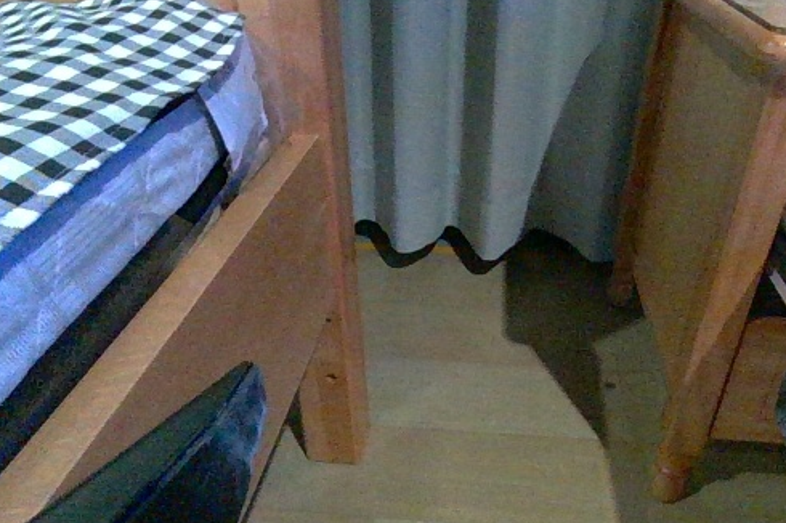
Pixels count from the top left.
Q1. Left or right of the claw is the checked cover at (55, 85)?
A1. I'd say left.

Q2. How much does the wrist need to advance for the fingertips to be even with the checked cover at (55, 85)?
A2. Approximately 8.7 in.

